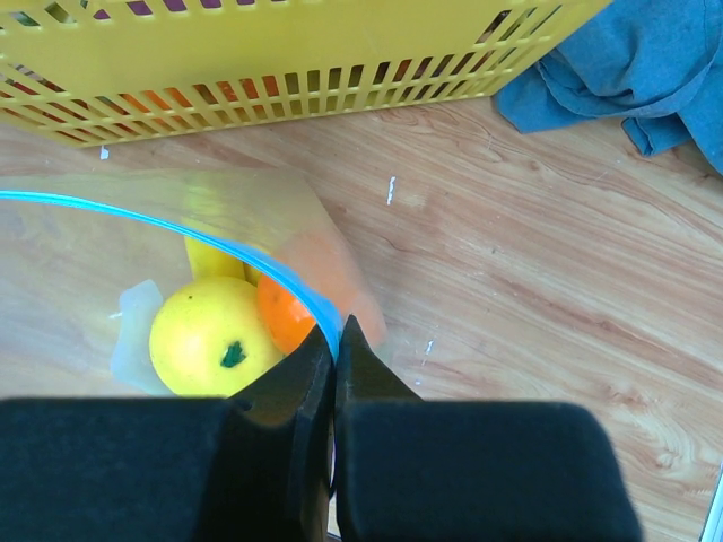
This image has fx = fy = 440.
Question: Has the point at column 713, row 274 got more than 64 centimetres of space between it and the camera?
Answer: No

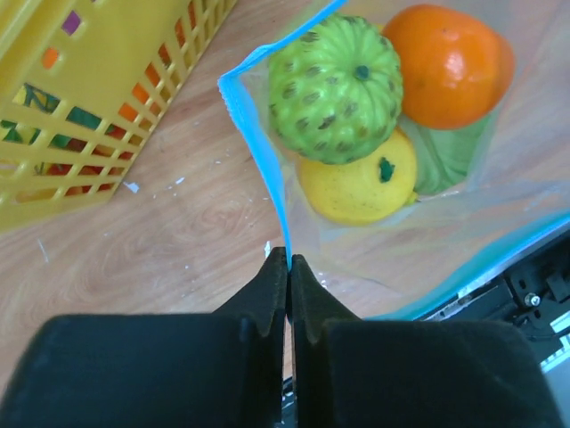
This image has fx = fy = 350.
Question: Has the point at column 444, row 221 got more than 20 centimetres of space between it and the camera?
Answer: Yes

